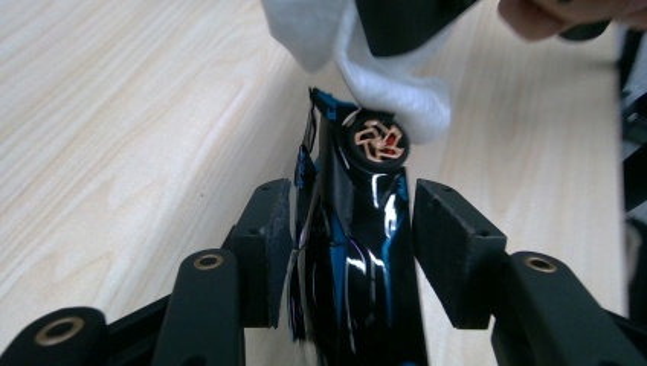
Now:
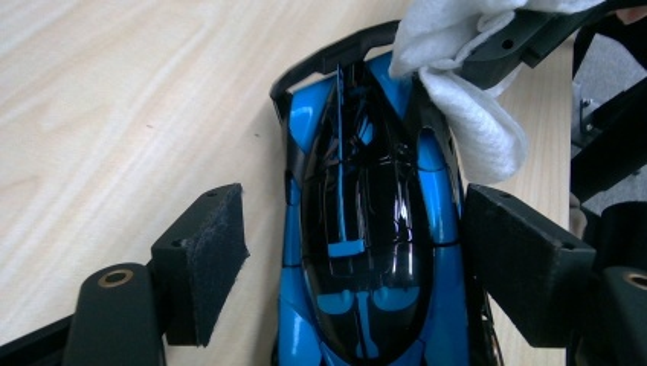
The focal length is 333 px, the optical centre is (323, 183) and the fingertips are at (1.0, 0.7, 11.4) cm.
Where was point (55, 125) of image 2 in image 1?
[121, 201]
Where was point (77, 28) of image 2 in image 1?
[130, 102]
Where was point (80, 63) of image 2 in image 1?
[137, 137]
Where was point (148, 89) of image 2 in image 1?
[199, 156]
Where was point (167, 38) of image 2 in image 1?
[211, 103]
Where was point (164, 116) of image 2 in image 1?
[214, 183]
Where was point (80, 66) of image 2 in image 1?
[137, 140]
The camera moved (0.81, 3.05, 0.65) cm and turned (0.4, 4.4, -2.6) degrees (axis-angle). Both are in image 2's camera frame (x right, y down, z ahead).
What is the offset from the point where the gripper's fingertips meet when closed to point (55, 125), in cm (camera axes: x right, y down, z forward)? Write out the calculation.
Same point in image 1: (121, 201)
Lens distortion: small
With the camera's turn undone = (121, 201) rotated by (-0.4, -4.4, 2.6) degrees = (83, 194)
Parallax in y = 194 - 125 = 69 px
Pixels from centre = 194 - 183 = 11 px
Depth = (focal length × move down - pixels from centre × move ahead) / parallax = (333 × 3.05 - 11 × 0.65) / 69 = (1015.65 - 7.15) / 69 = 1008.5 / 69 = 14.6 cm
Right of the camera ≈ -11.9 cm
Down from the camera ≈ -2.6 cm
From the fingertips = (right, down, depth) - fingertips = (-11.9, -2.6, 14.6) - (1.0, 0.7, 11.4) = (-12.9, -3.3, 3.2) cm
If I closed now, would that point be between the fingertips? no
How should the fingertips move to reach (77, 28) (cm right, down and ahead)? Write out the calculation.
Same point in image 1: (130, 102)
Lens distortion: small
With the camera's turn undone = (130, 102) rotated by (-0.4, -4.4, 2.6) degrees = (99, 91)
Parallax in y = 91 - 28 = 63 px
Pixels from centre = 91 - 183 = -92 px
Depth = (focal length × move down - pixels from centre × move ahead) / parallax = (333 × 3.05 - (-92) × 0.65) / 63 = (1015.65 - (-59.8)) / 63 = 1075.45 / 63 = 17.1 cm
Right of the camera ≈ -12.8 cm
Down from the camera ≈ -8.1 cm
From the fingertips = (right, down, depth) - fingertips = (-12.8, -8.1, 17.1) - (1.0, 0.7, 11.4) = (-13.8, -8.8, 5.7) cm
If I closed now, would that point be between the fingertips? no
